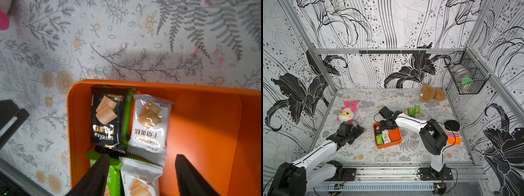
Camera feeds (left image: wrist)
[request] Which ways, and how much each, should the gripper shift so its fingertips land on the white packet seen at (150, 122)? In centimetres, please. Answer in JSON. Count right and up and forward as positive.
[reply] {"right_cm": 0.9, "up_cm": 0.4, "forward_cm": 4.4}
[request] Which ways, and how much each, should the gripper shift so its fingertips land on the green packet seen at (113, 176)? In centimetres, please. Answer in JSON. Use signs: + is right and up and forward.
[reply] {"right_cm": -3.7, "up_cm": -5.6, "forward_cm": 1.9}
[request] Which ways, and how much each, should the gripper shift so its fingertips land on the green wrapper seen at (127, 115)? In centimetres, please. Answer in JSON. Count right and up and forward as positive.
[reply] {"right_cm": -2.1, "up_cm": 0.4, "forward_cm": 5.7}
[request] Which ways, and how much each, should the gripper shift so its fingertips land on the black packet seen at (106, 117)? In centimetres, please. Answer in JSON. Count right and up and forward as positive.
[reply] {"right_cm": -4.5, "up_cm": 0.8, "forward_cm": 4.8}
